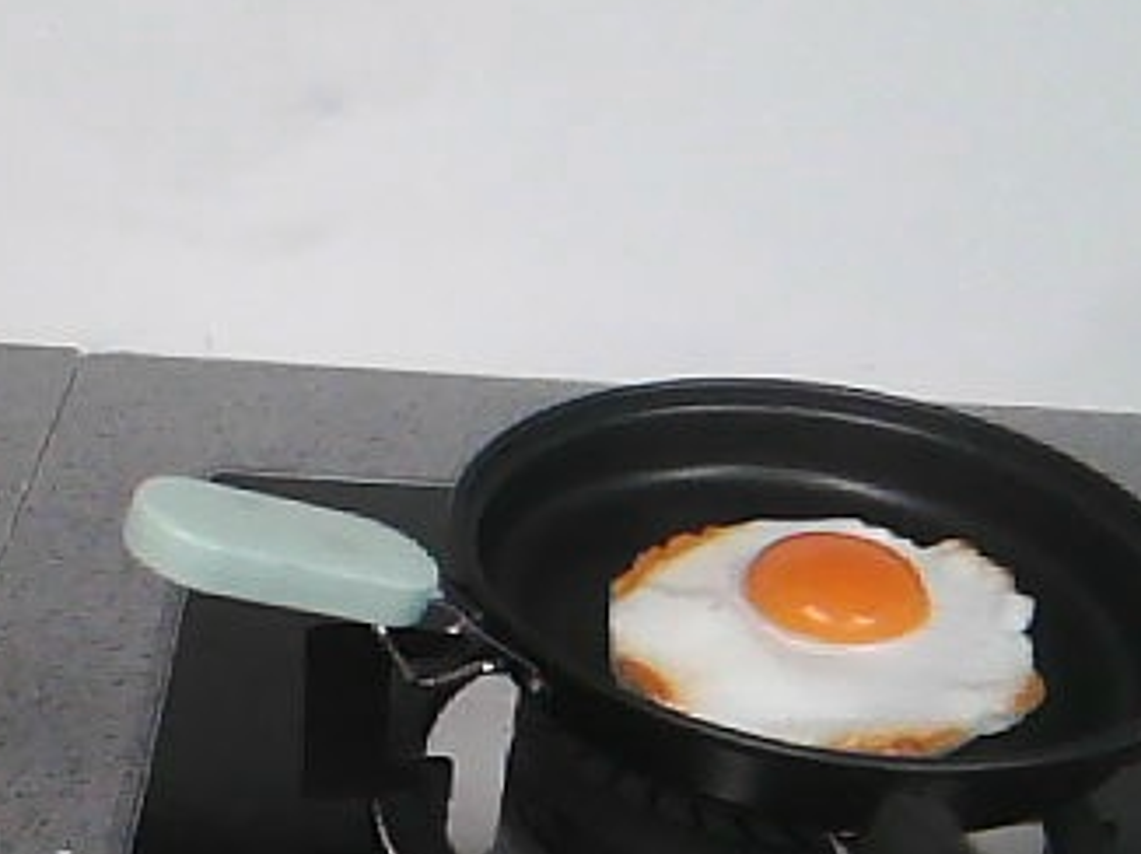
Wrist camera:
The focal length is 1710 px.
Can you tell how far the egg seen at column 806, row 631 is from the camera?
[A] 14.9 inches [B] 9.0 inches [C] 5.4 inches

A

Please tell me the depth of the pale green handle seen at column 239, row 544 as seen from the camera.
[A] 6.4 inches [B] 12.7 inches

B

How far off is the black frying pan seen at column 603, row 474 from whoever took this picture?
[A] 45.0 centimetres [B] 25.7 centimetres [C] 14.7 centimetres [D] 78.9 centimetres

A

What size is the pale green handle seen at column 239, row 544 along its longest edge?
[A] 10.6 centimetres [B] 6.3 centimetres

B

